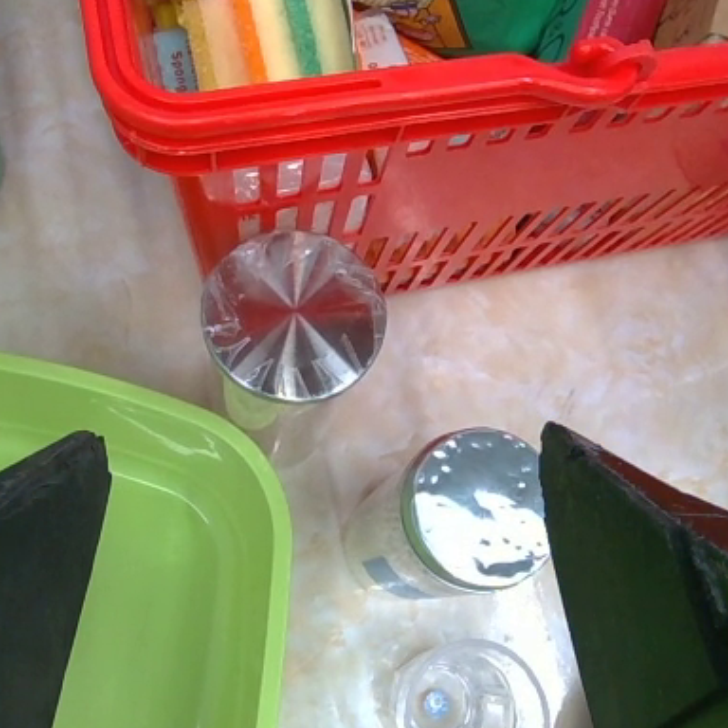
Relative to the hand, does the red basket at x=484, y=165 fall on the left or right? -> right
How much reach is still needed along the approach axis to get level with the red basket at x=484, y=165, in centimetres? Digits only. -> 15.7
